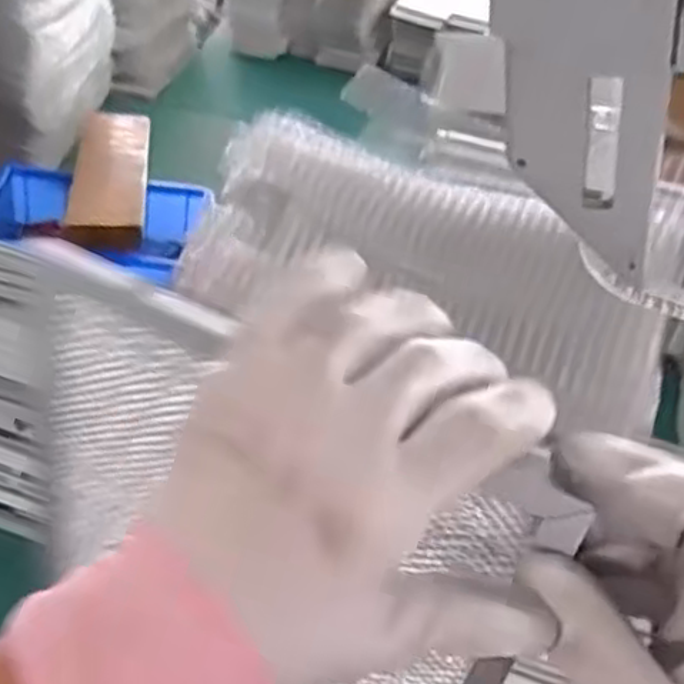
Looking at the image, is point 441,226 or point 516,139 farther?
point 441,226

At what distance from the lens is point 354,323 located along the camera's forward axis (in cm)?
25.7

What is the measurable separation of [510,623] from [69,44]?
3.836ft

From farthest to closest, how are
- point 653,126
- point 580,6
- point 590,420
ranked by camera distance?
point 590,420, point 653,126, point 580,6

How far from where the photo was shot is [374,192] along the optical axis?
0.76 meters

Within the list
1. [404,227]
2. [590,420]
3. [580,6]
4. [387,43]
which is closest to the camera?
[580,6]

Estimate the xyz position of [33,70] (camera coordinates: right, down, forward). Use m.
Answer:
(-0.385, -0.337, 1.086)

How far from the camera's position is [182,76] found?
66.65 inches

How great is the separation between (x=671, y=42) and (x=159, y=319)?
229 millimetres

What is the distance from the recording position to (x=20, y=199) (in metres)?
1.04

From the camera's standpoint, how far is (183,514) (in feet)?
0.80

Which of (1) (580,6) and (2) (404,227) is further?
(2) (404,227)

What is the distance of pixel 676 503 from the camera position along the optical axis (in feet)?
0.73

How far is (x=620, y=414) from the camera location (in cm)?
65.5

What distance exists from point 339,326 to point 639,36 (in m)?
0.20

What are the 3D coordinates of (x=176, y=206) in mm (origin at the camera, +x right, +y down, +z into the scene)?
(-197, -158, 1037)

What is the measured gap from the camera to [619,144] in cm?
41.5

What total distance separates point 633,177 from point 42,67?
2.924ft

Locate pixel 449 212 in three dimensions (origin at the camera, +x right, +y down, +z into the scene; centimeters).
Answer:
(8.4, -10.4, 75.6)

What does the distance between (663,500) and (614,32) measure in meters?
0.21

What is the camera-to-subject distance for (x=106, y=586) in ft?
0.81

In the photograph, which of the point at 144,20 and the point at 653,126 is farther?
the point at 144,20

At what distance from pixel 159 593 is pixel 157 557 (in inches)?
0.40
